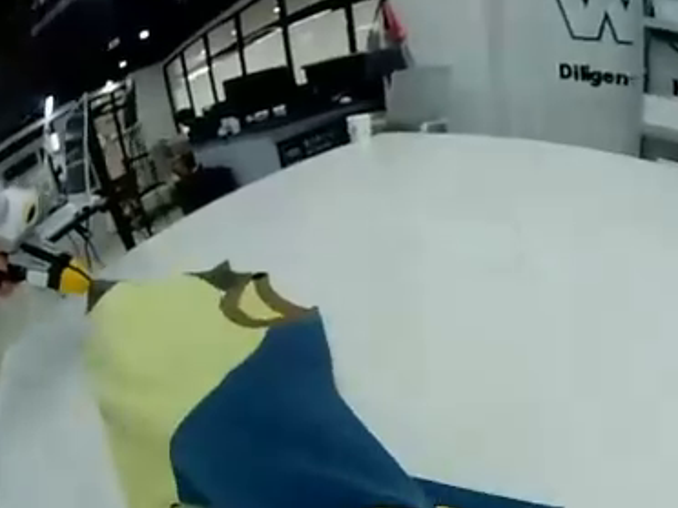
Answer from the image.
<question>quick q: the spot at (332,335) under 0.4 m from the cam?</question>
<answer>yes</answer>
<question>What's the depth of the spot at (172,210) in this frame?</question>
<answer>around 3.983 m</answer>
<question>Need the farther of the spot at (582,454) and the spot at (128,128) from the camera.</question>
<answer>the spot at (128,128)</answer>
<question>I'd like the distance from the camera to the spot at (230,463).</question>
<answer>around 0.194 m</answer>
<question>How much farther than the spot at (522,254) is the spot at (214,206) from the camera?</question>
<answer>around 0.455 m</answer>
